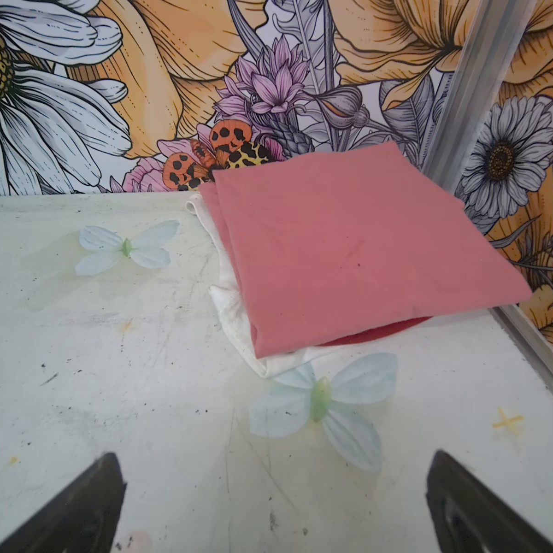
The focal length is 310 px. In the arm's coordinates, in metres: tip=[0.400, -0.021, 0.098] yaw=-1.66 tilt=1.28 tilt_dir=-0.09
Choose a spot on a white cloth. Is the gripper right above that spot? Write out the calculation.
White cloth: pixel (226, 296)
Spot straight below the gripper: (268, 539)
Error right in the picture ≈ -0.035 m
Error up in the picture ≈ 0.149 m
Picture right, in the arm's axes = (cos(yaw), sin(yaw)) = (cos(-1.66), sin(-1.66)) = (-0.089, -0.996)
Picture up, in the arm's axes = (-sin(yaw), cos(yaw)) = (0.996, -0.089)
Move = error right × picture right + error up × picture up = -0.035 × (-0.089, -0.996) + 0.149 × (0.996, -0.089) = (0.152, 0.022) m
Target = tip + move = (0.400, -0.021) + (0.152, 0.022) = (0.552, 0.001) m
Distance to move = √(0.152² + 0.022²) = 0.154 m
Lined up (within 0.02 m)? 0.154 ≥ 0.02, so no
